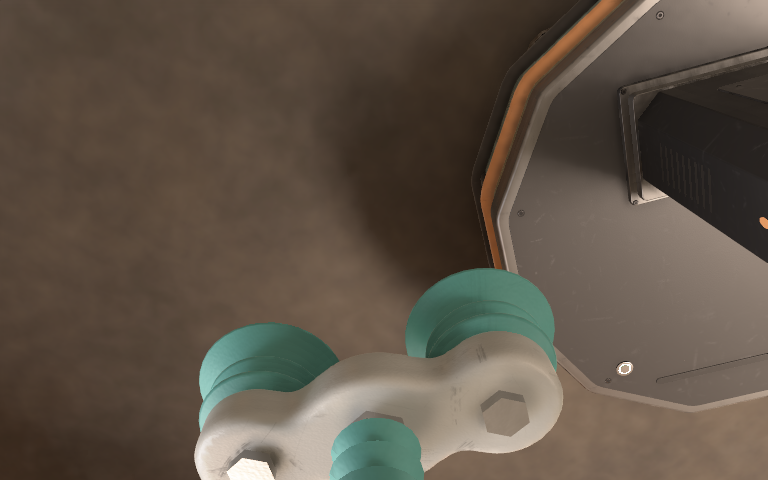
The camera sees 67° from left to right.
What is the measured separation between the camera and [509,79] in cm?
76.0

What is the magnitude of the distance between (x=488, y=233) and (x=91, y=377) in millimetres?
756

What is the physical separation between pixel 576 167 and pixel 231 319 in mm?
631

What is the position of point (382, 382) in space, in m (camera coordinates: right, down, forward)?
(0.000, 0.025, 0.104)

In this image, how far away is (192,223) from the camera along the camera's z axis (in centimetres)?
93.3

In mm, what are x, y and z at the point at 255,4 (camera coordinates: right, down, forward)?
(-178, -326, 809)

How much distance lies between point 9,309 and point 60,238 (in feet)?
0.559

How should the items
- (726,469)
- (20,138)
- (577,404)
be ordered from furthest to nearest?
(726,469), (577,404), (20,138)

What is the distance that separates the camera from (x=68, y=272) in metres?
0.960

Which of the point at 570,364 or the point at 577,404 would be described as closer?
the point at 570,364

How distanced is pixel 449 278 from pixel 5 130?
3.139 ft

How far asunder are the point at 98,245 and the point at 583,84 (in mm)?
766

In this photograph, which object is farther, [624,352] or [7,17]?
[7,17]

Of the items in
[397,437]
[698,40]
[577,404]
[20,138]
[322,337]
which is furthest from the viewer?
[577,404]

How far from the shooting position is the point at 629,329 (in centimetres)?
73.1

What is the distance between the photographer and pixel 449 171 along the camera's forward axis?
2.985ft

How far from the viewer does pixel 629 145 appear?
632 mm

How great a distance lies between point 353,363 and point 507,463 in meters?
1.142

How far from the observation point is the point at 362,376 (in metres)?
0.104

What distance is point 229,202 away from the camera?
3.020 feet

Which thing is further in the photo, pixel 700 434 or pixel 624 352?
pixel 700 434

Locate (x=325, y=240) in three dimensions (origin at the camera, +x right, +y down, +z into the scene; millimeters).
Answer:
(-95, 1, 950)

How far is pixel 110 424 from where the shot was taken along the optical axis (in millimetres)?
1083
